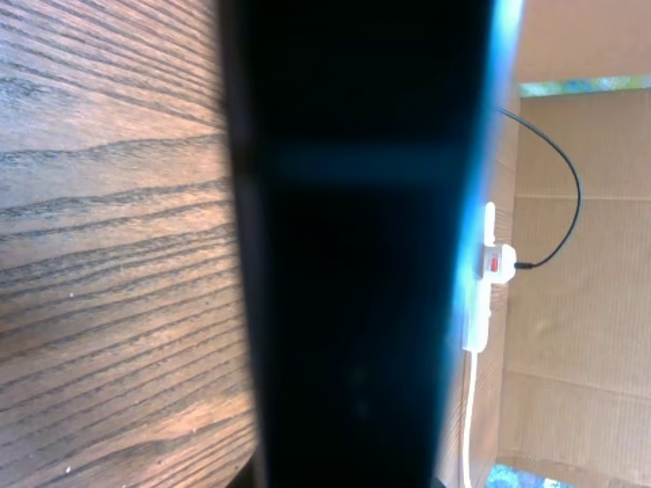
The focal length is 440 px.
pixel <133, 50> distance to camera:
0.159 meters
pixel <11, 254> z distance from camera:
0.131 meters
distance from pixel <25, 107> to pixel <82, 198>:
0.031 meters
